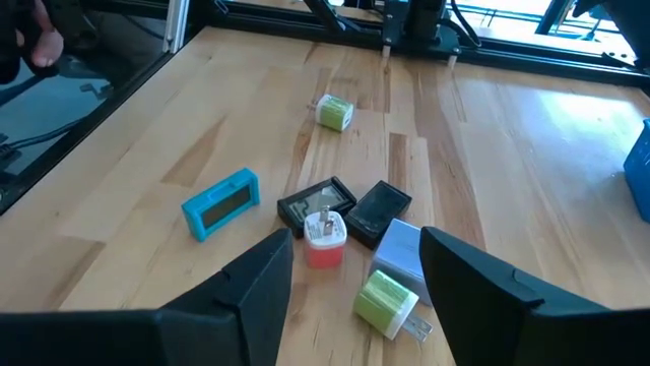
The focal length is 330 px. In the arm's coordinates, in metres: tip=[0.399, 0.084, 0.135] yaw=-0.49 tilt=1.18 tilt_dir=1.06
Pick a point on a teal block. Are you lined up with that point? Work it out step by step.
Teal block: pixel (221, 203)
Where the gripper would land, going straight down: below the picture
Offset right in the picture ≈ -0.093 m
Offset up in the picture ≈ 0.115 m
Picture right, in the arm's axes = (cos(yaw), sin(yaw)) = (cos(-0.49), sin(-0.49)) = (0.882, -0.471)
Picture up, in the arm's axes = (-sin(yaw), cos(yaw)) = (0.471, 0.882)
Move = offset right * picture right + offset up * picture up = -0.093 * (0.882, -0.471) + 0.115 * (0.471, 0.882) = (-0.028, 0.145) m
Target = tip + move = (0.399, 0.084) + (-0.028, 0.145) = (0.371, 0.229) m
Length of the move = sqrt((-0.028)^2 + 0.145^2) = 0.148 m
Lined up (within 0.02 m)? 0.148 >= 0.02, so no
